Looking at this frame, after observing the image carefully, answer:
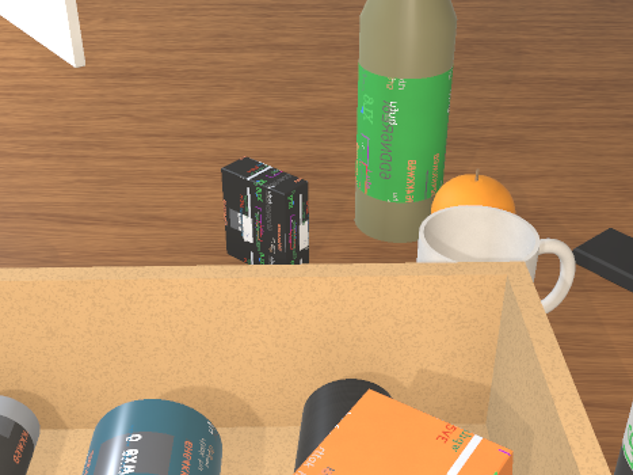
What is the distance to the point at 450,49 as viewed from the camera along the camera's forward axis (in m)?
0.664

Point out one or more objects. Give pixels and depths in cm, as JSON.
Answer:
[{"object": "box", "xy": [264, 213], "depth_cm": 66.7}]

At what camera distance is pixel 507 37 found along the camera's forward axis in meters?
1.178

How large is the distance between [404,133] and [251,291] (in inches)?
9.74

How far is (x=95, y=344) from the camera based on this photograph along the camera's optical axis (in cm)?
51.0

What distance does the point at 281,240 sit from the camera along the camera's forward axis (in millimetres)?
668

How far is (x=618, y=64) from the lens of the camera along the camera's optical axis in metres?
1.090

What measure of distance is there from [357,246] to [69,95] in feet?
1.533

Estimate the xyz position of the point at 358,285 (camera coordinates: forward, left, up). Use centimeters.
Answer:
(49.1, -2.4, -2.8)

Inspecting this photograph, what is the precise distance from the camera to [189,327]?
0.504 metres

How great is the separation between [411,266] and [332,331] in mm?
61

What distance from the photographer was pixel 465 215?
60.5cm

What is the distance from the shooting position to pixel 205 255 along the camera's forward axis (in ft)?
2.368

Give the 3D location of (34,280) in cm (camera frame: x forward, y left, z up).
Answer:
(48.4, 16.1, -2.4)

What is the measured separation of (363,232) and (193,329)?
278 mm
